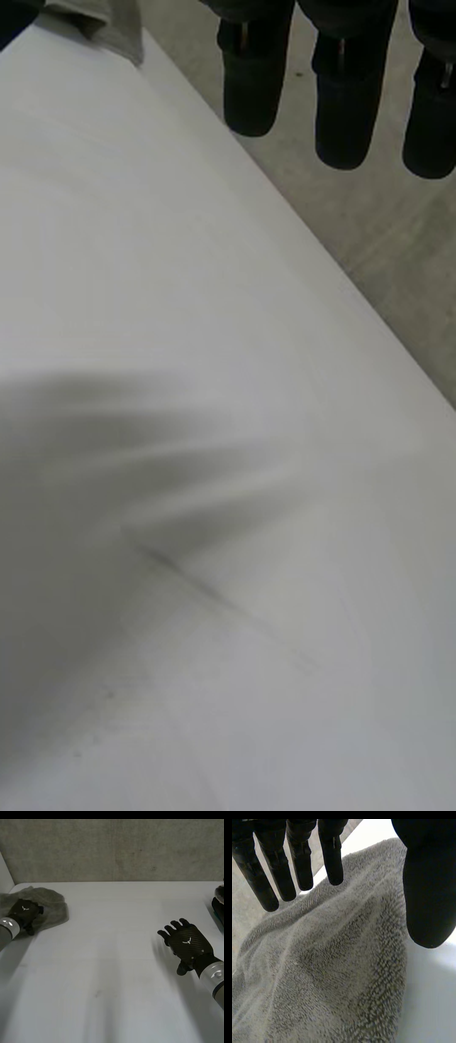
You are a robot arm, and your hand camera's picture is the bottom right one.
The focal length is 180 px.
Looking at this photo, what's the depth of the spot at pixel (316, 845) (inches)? 19.9
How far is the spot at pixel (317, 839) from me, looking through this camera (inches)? 19.8
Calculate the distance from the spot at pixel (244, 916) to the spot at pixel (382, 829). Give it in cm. 38.6
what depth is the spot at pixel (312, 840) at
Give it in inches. 19.6
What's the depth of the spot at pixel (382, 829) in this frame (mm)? 393
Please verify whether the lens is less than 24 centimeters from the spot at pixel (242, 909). Nope.
